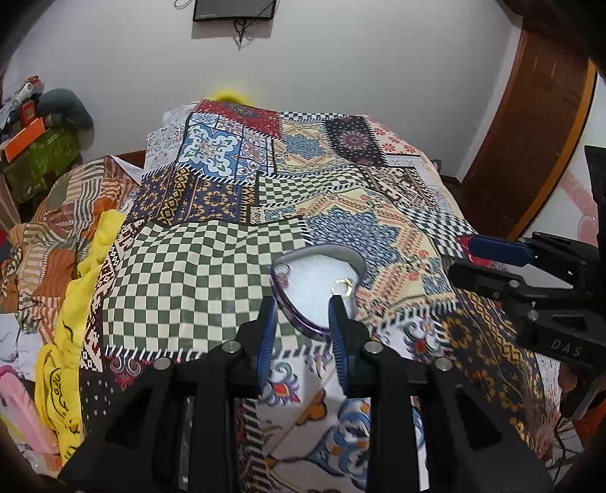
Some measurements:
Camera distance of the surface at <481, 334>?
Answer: 7.8 in
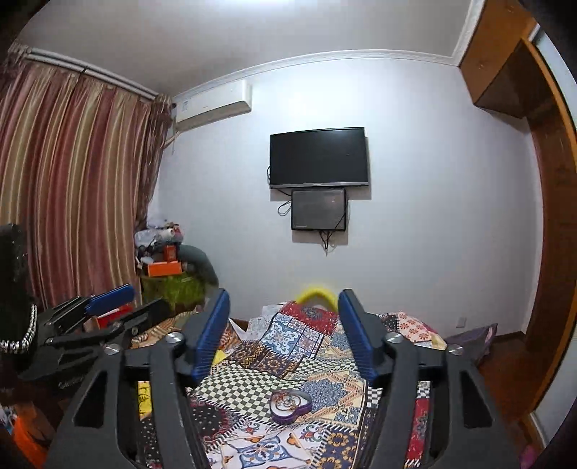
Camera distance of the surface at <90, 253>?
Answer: 52.5 in
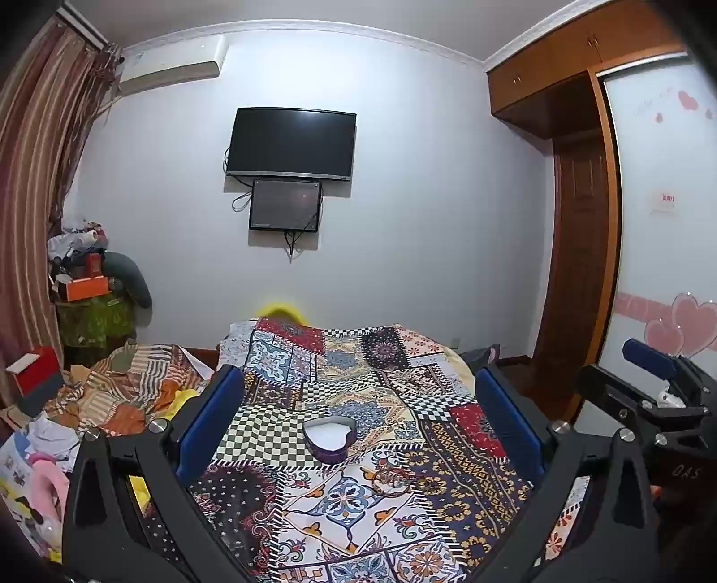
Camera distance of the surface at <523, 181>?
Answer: 72.0 in
